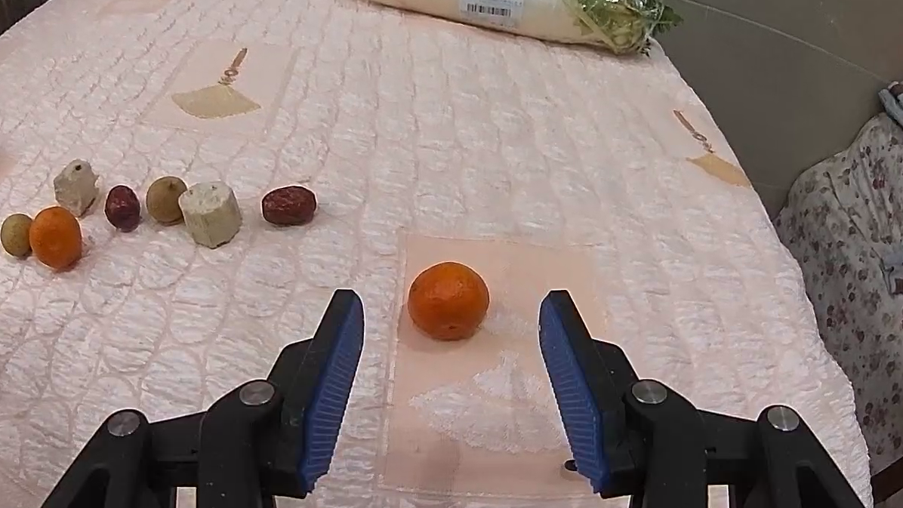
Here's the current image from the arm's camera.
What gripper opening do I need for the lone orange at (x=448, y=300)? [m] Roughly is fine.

Roughly 0.03 m.

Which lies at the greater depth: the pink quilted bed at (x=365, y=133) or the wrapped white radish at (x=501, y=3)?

The wrapped white radish is the farther one.

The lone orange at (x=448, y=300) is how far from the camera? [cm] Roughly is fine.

The depth is 18 cm.

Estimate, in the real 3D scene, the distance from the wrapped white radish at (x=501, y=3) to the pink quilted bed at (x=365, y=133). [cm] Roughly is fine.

About 20 cm apart.

